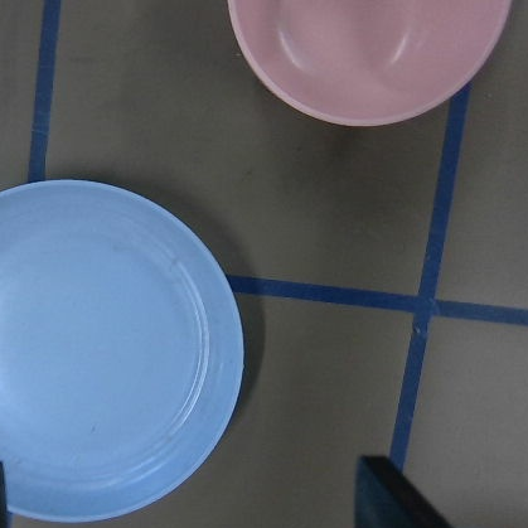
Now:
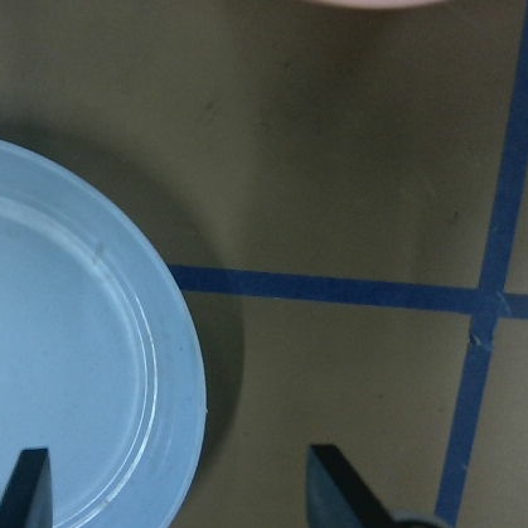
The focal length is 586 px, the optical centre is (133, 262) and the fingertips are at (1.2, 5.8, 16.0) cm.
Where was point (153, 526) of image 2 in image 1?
[202, 449]
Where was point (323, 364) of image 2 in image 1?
[317, 343]
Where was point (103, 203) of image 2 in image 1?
[185, 231]
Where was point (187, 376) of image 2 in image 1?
[230, 347]
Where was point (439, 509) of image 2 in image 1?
[392, 450]
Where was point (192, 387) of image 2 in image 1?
[233, 355]
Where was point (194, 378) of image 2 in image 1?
[235, 349]
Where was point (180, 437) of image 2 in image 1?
[223, 389]
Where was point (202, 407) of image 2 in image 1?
[240, 368]
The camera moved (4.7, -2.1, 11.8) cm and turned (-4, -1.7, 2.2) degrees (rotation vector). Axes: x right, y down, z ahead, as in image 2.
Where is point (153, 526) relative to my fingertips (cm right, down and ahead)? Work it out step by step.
Same point in image 1: (202, 449)
Lens distortion: small
Without the rotation = (202, 449) rotated by (4, 1.7, -2.2) degrees = (224, 402)
Parallax in y = 402 - 526 = -124 px
Pixels from centre = 402 - 262 = 140 px
Depth = (focal length * move down - pixels from centre * move ahead) / parallax = (586 * (-2.1) - 140 * 11.8) / (-124) = (-1230.6 - 1652) / (-124) = -2882.6 / (-124) = 23.2 cm
Right of the camera = (x - centre x) * depth / focal length = (153 - 133) * 23.2 / 586 = 0.8 cm
Down from the camera = (y - centre y) * depth / focal length = (526 - 262) * 23.2 / 586 = 10.5 cm
Offset = (right, down, depth) - fingertips = (0.8, 10.5, 23.2) - (1.2, 5.8, 16.0) = (-0.4, 4.7, 7.2) cm
Between the fingers? no
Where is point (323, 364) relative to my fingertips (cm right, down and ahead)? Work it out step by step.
Same point in image 1: (317, 343)
Lens distortion: small
Without the rotation = (317, 343) rotated by (4, 1.7, -2.2) degrees = (337, 295)
Parallax in y = 295 - 364 = -69 px
Pixels from centre = 295 - 262 = 33 px
Depth = (focal length * move down - pixels from centre * move ahead) / parallax = (586 * (-2.1) - 33 * 11.8) / (-69) = (-1230.6 - 389.4) / (-69) = -1620 / (-69) = 23.5 cm
Right of the camera = (x - centre x) * depth / focal length = (323 - 133) * 23.5 / 586 = 7.6 cm
Down from the camera = (y - centre y) * depth / focal length = (364 - 262) * 23.5 / 586 = 4.1 cm
Offset = (right, down, depth) - fingertips = (7.6, 4.1, 23.5) - (1.2, 5.8, 16.0) = (6.4, -1.7, 7.5) cm
Between the fingers? no
